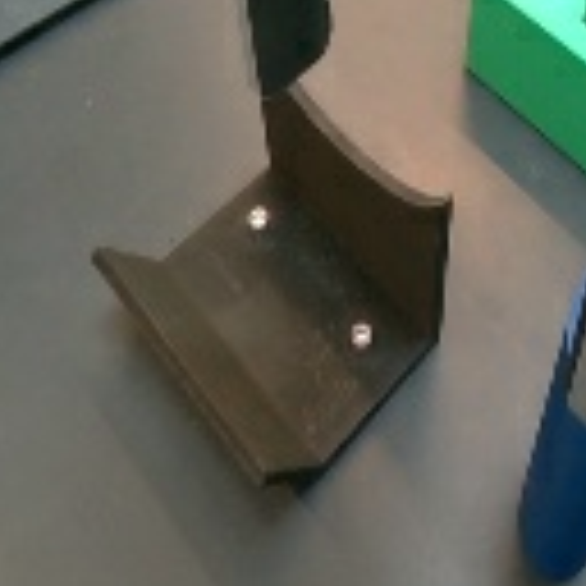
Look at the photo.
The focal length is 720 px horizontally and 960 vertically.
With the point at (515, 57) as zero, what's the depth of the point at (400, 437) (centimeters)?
-6.8 centimeters
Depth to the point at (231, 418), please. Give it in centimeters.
29.0 centimeters
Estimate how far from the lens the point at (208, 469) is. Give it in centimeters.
32.0 centimeters
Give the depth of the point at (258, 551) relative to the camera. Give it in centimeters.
30.0 centimeters
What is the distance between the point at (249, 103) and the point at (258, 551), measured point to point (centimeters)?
20.7 centimeters
